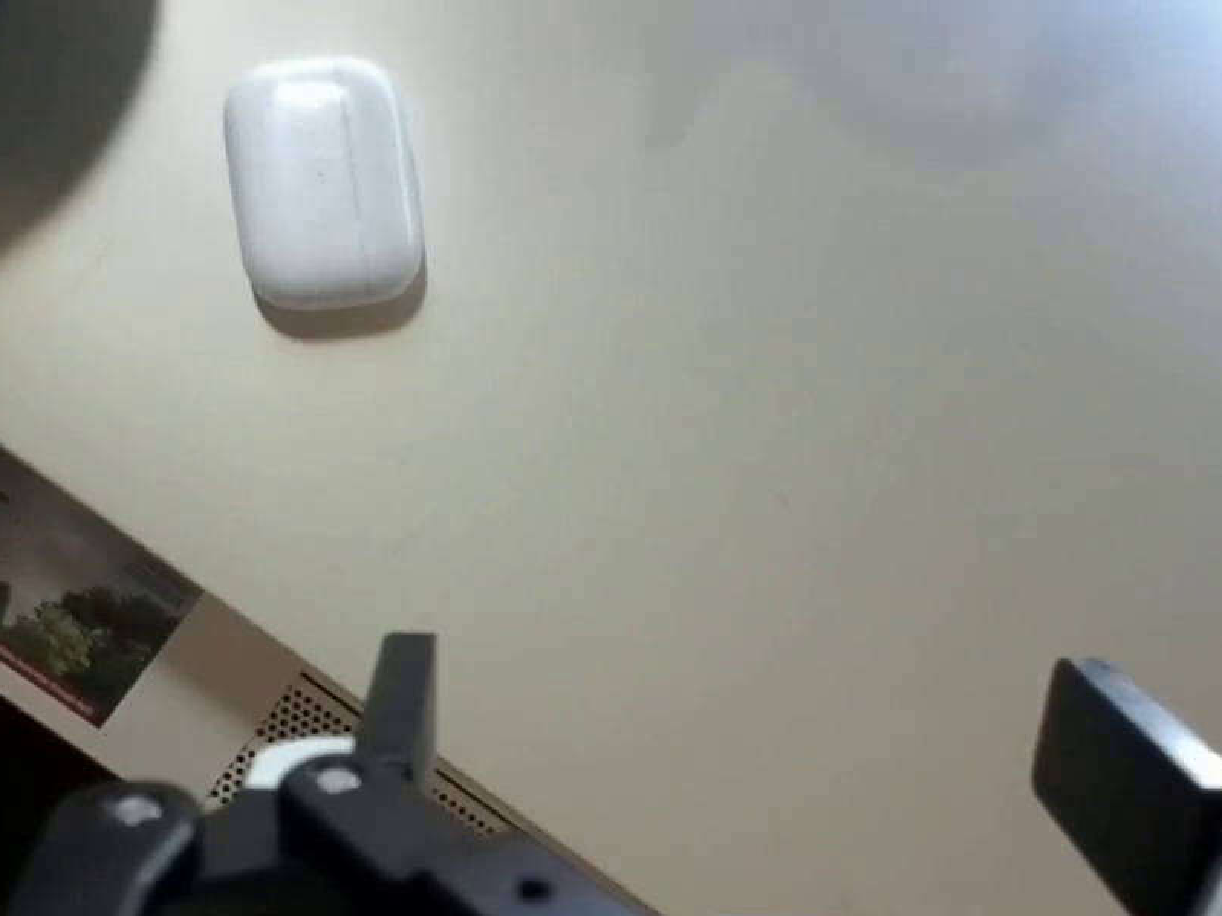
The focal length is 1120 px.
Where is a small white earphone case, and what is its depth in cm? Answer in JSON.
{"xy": [325, 185], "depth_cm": 33.1}
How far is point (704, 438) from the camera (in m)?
0.364
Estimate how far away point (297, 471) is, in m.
0.351
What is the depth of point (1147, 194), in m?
0.374
